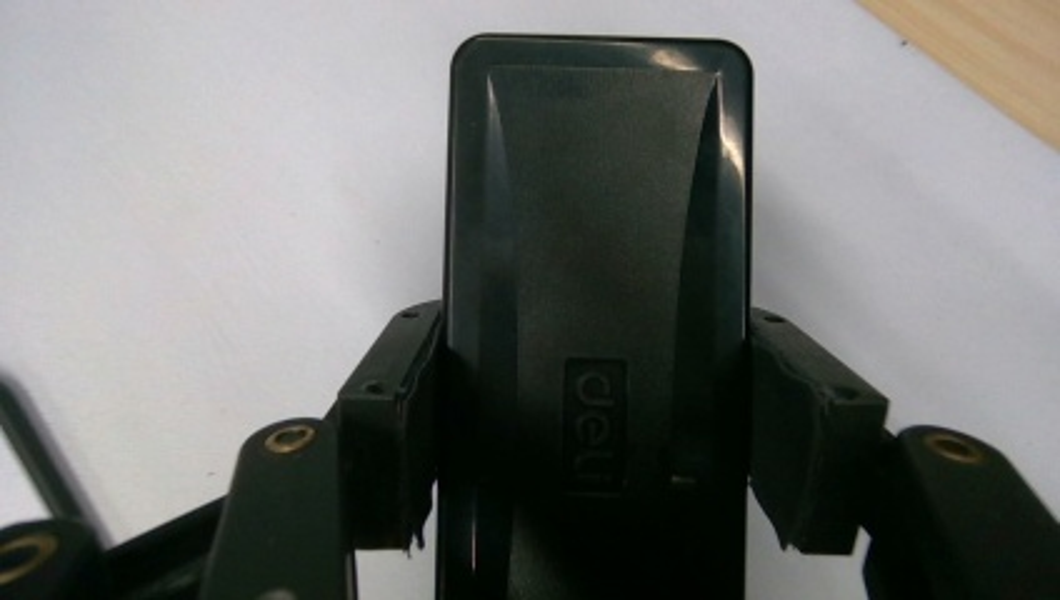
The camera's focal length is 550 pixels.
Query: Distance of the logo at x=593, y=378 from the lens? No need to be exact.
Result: 8 cm
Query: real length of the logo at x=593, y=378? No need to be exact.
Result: 2 cm
